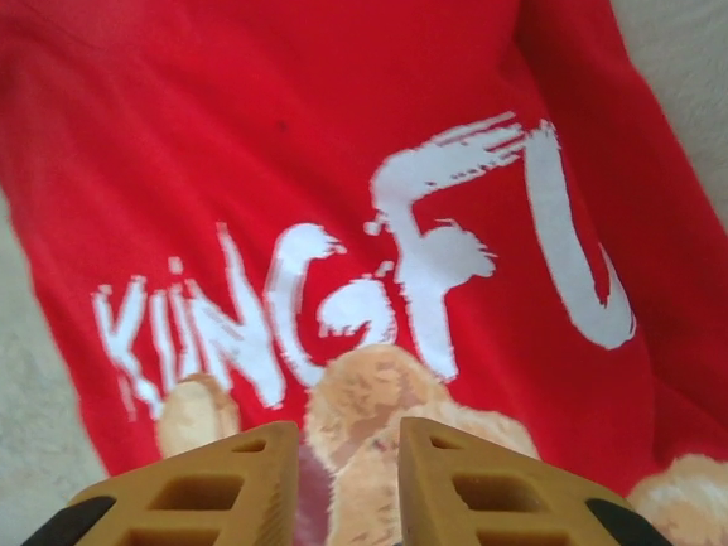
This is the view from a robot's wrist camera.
**Question:** How far do you reckon the shirt seen at (324,127) is from the spot at pixel (138,338)? Tell me briefly.
**Answer:** Straight line: 0.131m.

**Question:** Is the spot at pixel (206,513) nearer to the camera than the shirt seen at (324,127), or the other way round? Answer in a sentence.
**Answer:** It looks like the spot at pixel (206,513) is nearer.

**Question:** Taking depth into account, what's the distance between the spot at pixel (93,397) and the spot at pixel (596,24)? Tell me briefly.
**Answer:** approx 0.261m

**Question:** Is it more than 0.21m from the camera to the spot at pixel (496,381)? (Y/N)
**Answer:** N.

**Question:** Let me know the depth of the spot at pixel (138,338). Tell me briefly.
**Answer:** 0.208m.

**Question:** the spot at pixel (634,470) further from lens than the spot at pixel (29,111)
(Y/N)
**Answer:** N.

